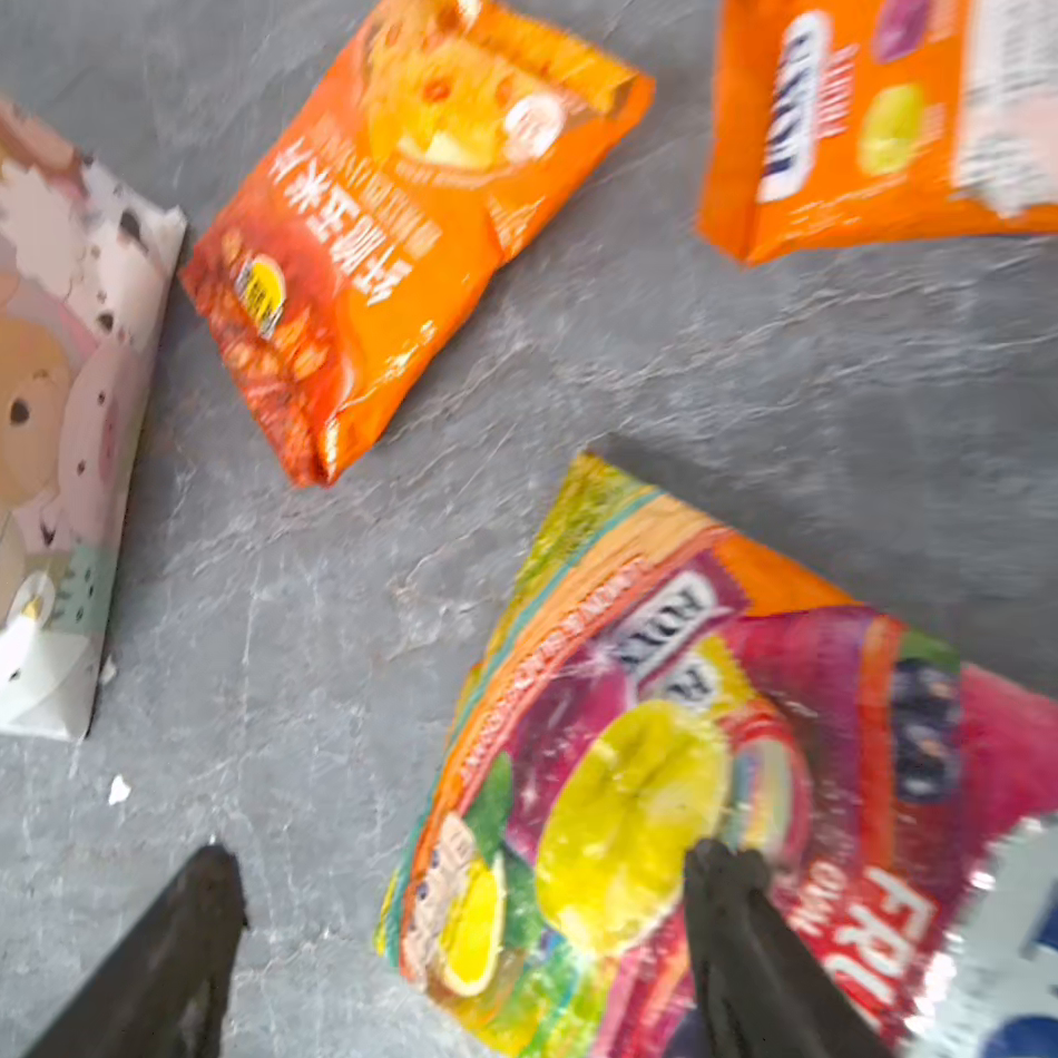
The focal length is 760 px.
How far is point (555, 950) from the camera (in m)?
0.16
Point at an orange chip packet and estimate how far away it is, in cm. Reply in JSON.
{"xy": [466, 111], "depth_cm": 23.0}
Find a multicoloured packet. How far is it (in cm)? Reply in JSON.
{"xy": [1038, 878], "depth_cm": 12.5}
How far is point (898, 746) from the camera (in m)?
0.14
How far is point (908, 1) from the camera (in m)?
0.16
